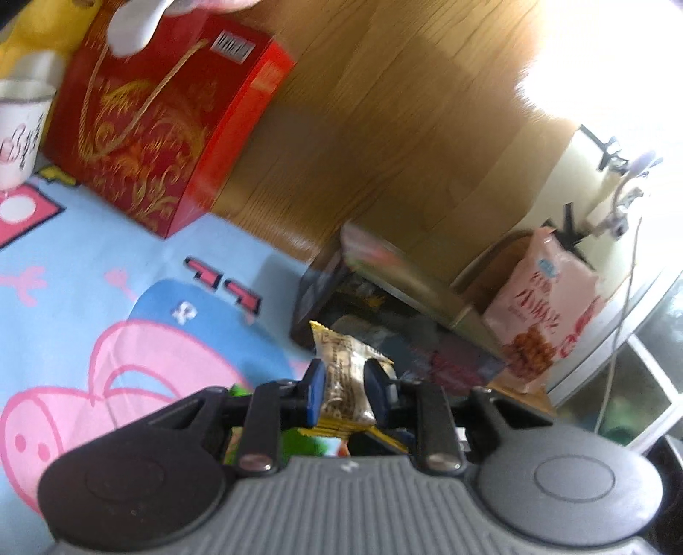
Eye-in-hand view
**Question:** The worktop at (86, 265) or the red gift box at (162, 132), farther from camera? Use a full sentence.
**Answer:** When the worktop at (86, 265) and the red gift box at (162, 132) are compared by camera distance, the farther is the red gift box.

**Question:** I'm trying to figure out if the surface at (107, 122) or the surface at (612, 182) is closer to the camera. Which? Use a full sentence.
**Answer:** Comparing the surface at (107, 122) with the surface at (612, 182), the nearer to the camera is the surface at (107, 122).

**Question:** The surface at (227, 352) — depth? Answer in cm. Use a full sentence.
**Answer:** The z-distance from the camera to the surface at (227, 352) is 20.2 cm.

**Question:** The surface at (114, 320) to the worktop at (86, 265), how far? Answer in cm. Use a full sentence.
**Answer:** The real-world distance between the surface at (114, 320) and the worktop at (86, 265) is approximately 5.4 cm.

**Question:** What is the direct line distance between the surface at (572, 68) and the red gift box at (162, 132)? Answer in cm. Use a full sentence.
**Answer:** The Euclidean distance from the surface at (572, 68) to the red gift box at (162, 132) measures 51.5 cm.

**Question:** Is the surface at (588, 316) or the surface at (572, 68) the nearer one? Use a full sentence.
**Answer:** Comparing how far the surface at (588, 316) and the surface at (572, 68) are from the camera, the nearer is the surface at (572, 68).

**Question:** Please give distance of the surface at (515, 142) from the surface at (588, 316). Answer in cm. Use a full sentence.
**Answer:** The straight-line distance between the surface at (515, 142) and the surface at (588, 316) is 31.6 cm.

